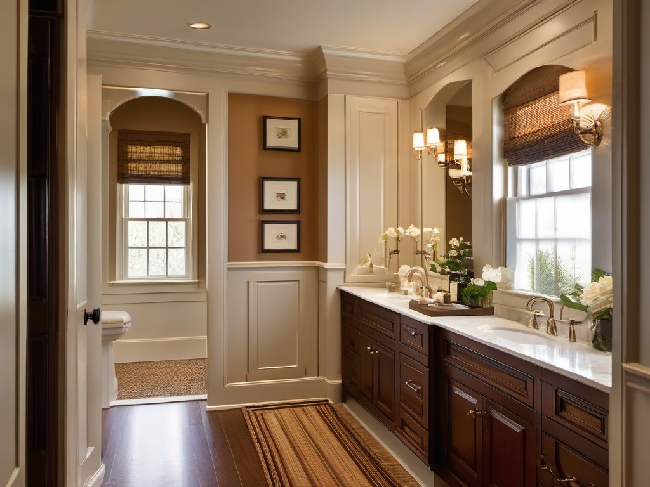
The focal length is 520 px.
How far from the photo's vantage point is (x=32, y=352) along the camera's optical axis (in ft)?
6.73

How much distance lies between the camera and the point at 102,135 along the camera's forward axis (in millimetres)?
5000

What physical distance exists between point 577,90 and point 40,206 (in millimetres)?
2328

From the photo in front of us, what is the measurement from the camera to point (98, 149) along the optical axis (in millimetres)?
2760

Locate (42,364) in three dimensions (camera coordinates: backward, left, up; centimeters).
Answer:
(-206, 111, -48)

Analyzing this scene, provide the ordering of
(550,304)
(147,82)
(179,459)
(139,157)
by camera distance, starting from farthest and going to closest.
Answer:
(139,157) → (147,82) → (179,459) → (550,304)

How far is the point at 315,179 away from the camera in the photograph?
14.3 ft

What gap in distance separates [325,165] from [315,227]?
542 mm

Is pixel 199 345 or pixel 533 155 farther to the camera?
pixel 199 345

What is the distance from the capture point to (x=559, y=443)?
1.88 meters

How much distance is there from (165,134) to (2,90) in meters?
4.74

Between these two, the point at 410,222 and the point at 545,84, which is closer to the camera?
the point at 545,84

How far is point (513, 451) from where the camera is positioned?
6.97ft

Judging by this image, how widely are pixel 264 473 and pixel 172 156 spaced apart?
11.7ft

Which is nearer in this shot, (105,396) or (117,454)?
(117,454)

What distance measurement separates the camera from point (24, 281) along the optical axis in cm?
108

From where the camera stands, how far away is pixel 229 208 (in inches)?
162

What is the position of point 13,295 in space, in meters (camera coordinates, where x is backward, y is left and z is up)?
(-1.00, 0.59, -0.10)

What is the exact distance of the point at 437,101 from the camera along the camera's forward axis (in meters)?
3.94

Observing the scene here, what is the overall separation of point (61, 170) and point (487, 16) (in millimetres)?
2499

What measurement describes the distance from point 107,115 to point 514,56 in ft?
9.28

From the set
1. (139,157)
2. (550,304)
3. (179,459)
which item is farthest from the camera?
(139,157)

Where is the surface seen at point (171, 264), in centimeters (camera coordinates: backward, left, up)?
(-561, 164, -23)
